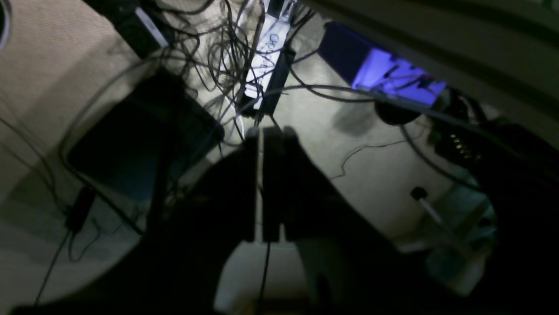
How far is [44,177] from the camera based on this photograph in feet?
2.55

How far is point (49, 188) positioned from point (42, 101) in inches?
11.64

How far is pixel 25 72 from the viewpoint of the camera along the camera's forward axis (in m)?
0.63

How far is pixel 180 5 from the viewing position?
2.015 ft

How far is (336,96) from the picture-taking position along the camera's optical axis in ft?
2.86

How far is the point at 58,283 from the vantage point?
1048 mm

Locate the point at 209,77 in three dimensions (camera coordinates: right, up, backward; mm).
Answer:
(-188, 213, -712)

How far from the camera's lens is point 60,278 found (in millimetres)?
1036

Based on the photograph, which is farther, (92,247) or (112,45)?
(92,247)

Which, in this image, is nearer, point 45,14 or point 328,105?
point 45,14

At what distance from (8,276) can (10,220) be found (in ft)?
1.07

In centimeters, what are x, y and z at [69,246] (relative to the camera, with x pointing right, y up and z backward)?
(-77.1, -32.9, -95.1)

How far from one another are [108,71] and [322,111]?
61.5cm

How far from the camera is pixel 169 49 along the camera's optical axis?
655 millimetres

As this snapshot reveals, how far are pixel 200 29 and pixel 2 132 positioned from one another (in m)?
0.60

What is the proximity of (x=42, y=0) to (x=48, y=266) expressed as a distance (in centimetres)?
95.3

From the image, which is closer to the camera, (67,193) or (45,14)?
(45,14)

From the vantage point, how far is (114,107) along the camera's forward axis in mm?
686

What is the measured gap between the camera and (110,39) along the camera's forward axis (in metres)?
0.63

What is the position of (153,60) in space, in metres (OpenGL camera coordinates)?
(-0.314, 0.241, -0.662)

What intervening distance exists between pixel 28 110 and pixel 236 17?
588 millimetres
